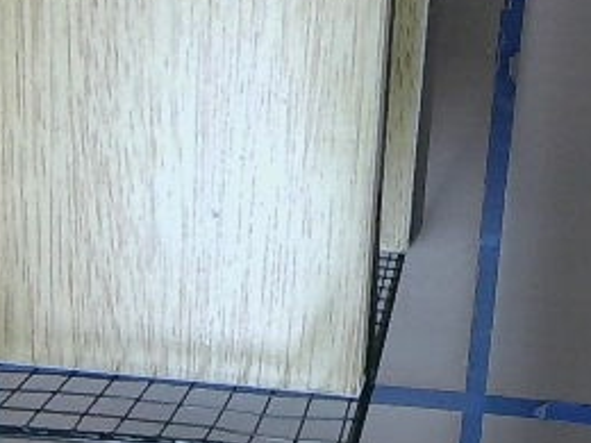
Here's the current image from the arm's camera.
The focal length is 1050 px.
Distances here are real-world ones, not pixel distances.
The straight-line distance between the spot at pixel (78,310) and the spot at pixel (289,380) is 8.0cm.
The direct distance between the spot at pixel (423,341) and the spot at pixel (412,203) works out to 7.7cm.
Judging by eye, the spot at pixel (423,341) is 50.7cm from the camera.
From the lens, the spot at pixel (289,380) is about 40.2cm away.
Of the spot at pixel (78,310) and the spot at pixel (412,203), the one sitting further away is the spot at pixel (412,203).
The spot at pixel (512,126) is at a depth of 47.0cm.
The camera depth at the spot at pixel (232,23) is 33.9cm.
The photo places the spot at pixel (107,71) at a depth of 33.8cm.
